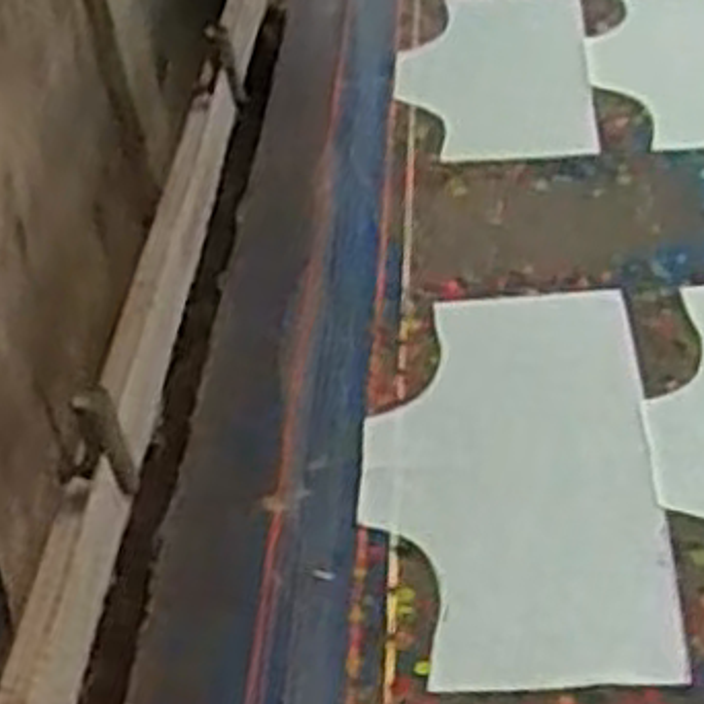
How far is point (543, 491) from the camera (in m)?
0.702
